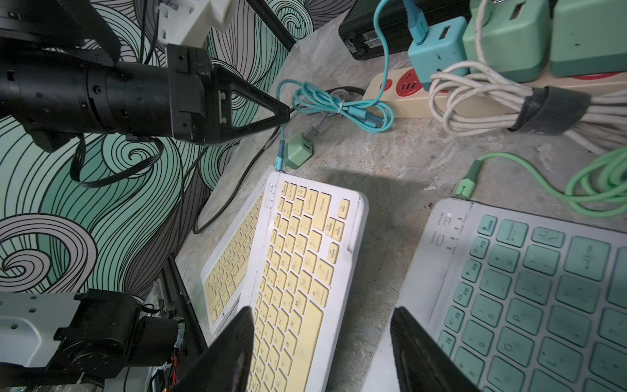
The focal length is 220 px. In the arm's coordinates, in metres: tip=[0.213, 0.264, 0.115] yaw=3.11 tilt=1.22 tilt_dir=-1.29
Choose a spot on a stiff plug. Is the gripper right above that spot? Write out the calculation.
Stiff plug: at (279, 160)
Spot straight below the gripper: (415, 341)
Gap right in the image ≈ -0.118 m
Gap up in the image ≈ 0.204 m
Image right, in the arm's axes = (cos(yaw), sin(yaw)) = (cos(3.11), sin(3.11)) = (-1.000, 0.032)
Image up, in the arm's axes = (-sin(yaw), cos(yaw)) = (-0.032, -1.000)
Move = gap right * image right + gap up * image up = -0.118 * (-1.000, 0.032) + 0.204 * (-0.032, -1.000) = (0.111, -0.208) m
New position = tip + move = (0.213, 0.264) + (0.111, -0.208) = (0.324, 0.056) m
Distance to move = sqrt(0.111^2 + (-0.208)^2) = 0.236 m
Lined up (within 0.02 m)? 0.236 >= 0.02, so no
